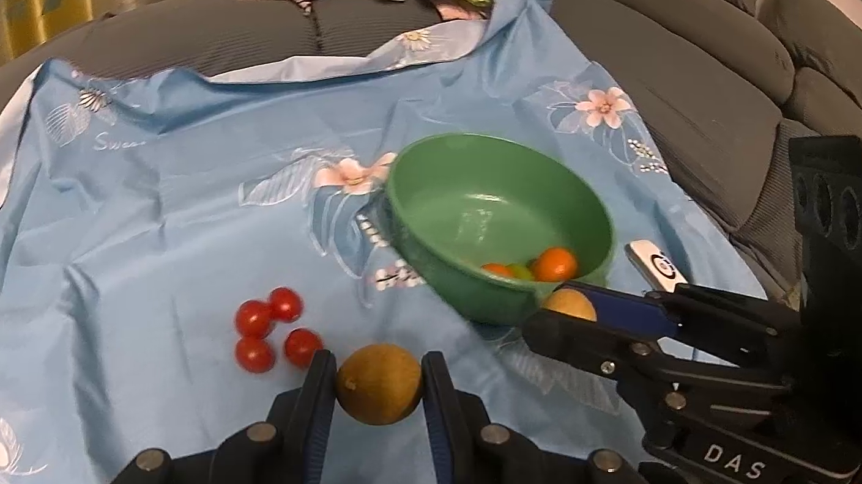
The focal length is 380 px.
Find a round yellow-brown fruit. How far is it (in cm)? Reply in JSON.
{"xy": [380, 380], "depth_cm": 10.4}
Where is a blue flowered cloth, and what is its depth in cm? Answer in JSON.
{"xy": [125, 211], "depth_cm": 32.4}
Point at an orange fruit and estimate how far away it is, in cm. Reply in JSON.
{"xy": [557, 264], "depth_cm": 30.1}
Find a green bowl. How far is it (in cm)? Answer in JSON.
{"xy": [471, 200], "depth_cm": 39.6}
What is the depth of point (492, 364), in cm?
24.1
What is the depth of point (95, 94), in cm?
39.3
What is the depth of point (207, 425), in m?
0.223
